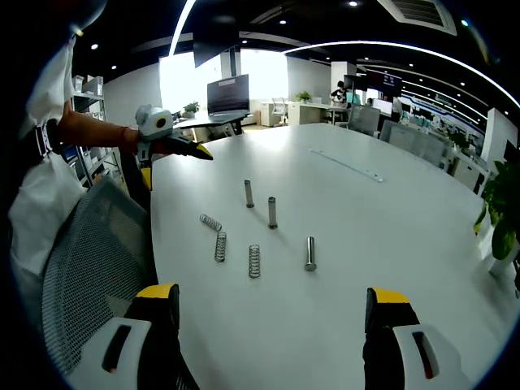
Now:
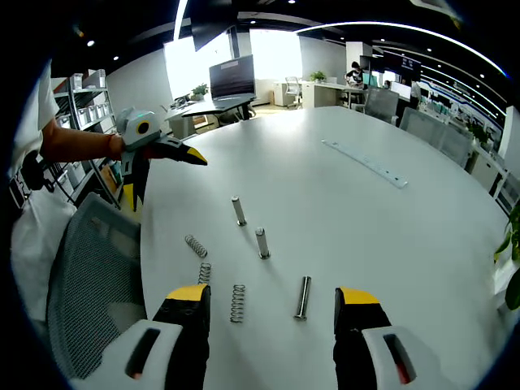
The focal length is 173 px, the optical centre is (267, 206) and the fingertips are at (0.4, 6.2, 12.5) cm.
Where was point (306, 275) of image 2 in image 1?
[310, 236]
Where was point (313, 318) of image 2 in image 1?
[320, 269]
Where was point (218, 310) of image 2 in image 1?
[237, 269]
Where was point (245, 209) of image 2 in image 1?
[253, 193]
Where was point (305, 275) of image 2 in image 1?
[309, 235]
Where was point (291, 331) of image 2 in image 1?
[302, 280]
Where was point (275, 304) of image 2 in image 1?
[286, 260]
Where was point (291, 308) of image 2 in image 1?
[300, 262]
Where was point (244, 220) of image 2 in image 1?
[252, 202]
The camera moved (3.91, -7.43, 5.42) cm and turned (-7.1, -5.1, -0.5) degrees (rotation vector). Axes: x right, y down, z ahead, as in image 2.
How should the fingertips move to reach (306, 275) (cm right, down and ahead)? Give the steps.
Match in image 1: (310, 236)
Lens distortion: small
With the camera's turn undone = (310, 236) rotated by (7.1, 5.1, 0.5) degrees = (326, 215)
Parallax in y = 215 − 275 = -60 px
Pixels from centre = 215 − 206 = 9 px
Depth = (focal length × move down − pixels from centre × move ahead) ÷ parallax = (173 × (-7.43) − 9 × 5.42) ÷ (-60) = (-1285.39 − 48.78) ÷ (-60) = -1334.17 ÷ (-60) = 22.2 cm
Right of the camera ≈ 5.4 cm
Down from the camera ≈ 9.6 cm
From the fingertips = (right, down, depth) − fingertips = (5.4, 9.6, 22.2) − (0.4, 6.2, 12.5) = (5.0, 3.4, 9.7) cm
Is that point where the fingertips would close? no
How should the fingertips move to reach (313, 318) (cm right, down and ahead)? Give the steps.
Match in image 1: (320, 269)
Lens distortion: too large to triangulate
Depth by eye ≈ 17.3 cm
Right of the camera ≈ 5.5 cm
Down from the camera ≈ 13.6 cm
From the fingertips = (right, down, depth) − fingertips = (5.5, 13.6, 17.3) − (0.4, 6.2, 12.5) = (5.1, 7.4, 4.8) cm
Is that point where the fingertips would close? no
